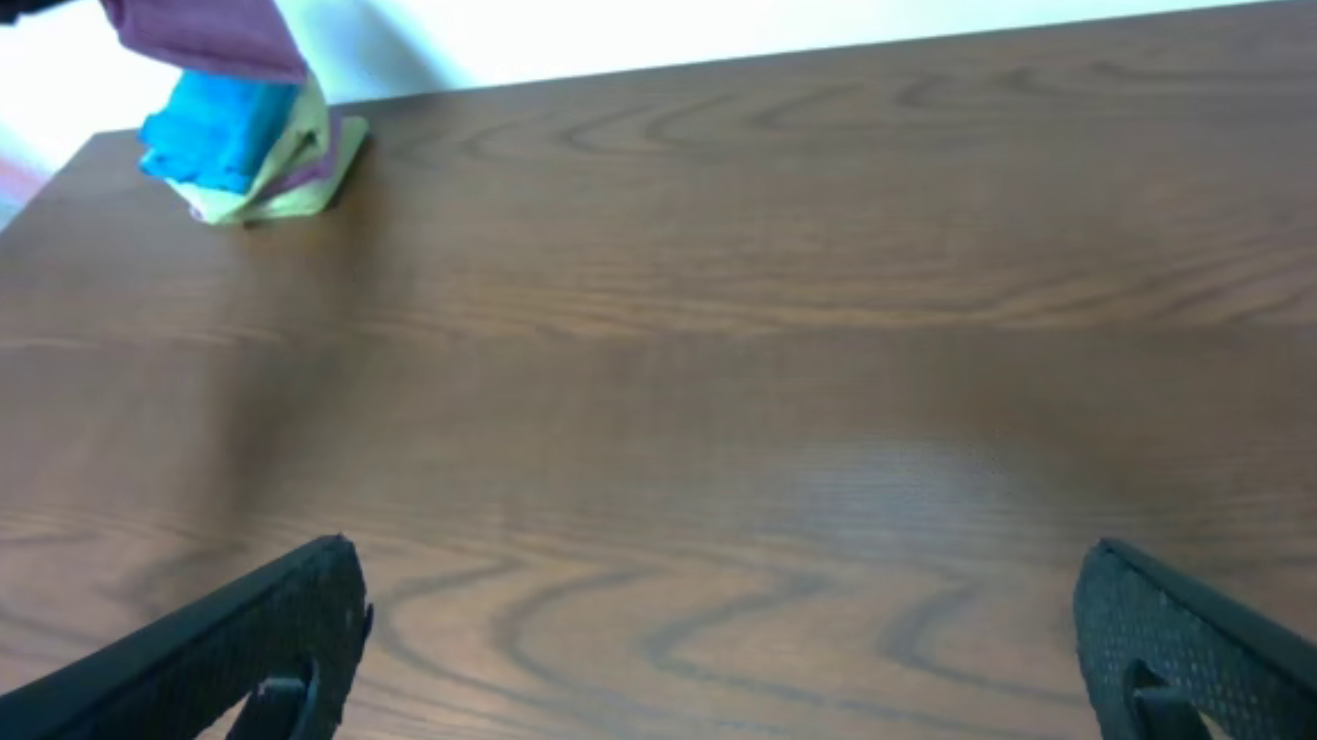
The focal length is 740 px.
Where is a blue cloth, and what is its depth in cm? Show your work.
Location: (213, 133)
Opposite edges: (146, 120), (275, 140)
Span in pixels = sqrt((275 - 146)**2 + (140 - 120)**2) = 131 px
Real span ~ 12.0 cm
Depth = focal length * real span / span in pixels = 740 * 12.0 / 131 = 67.8 cm
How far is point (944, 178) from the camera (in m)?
0.600
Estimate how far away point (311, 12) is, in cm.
83.9
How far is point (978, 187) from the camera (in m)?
0.585
